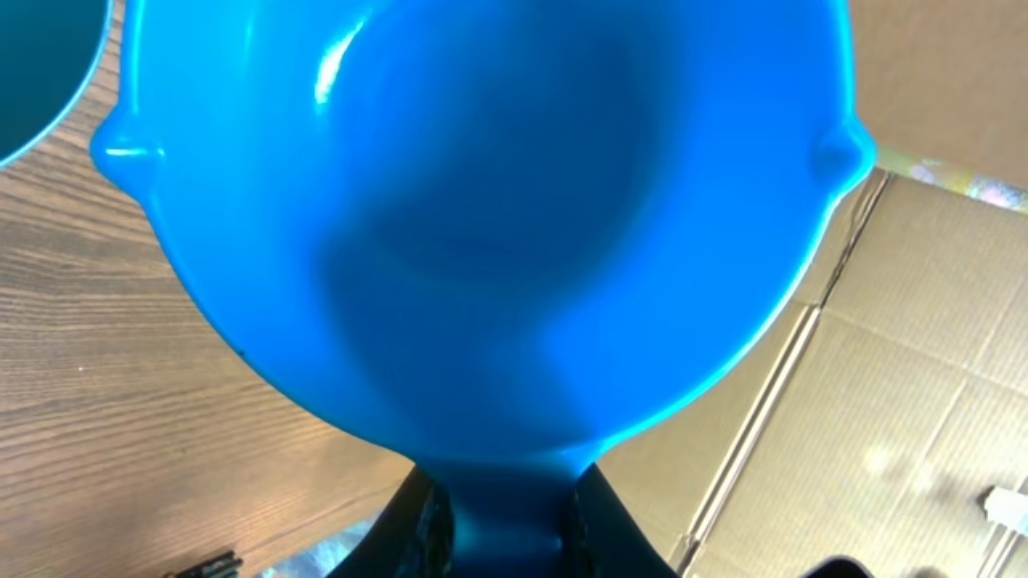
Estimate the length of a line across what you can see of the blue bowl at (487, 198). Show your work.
True span ≈ 9.0 cm
Edges: (158, 236), (819, 236)
Apparent span = 819 − 158 = 661 px
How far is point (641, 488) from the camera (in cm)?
81.2
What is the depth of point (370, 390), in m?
0.081
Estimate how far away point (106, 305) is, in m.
0.326
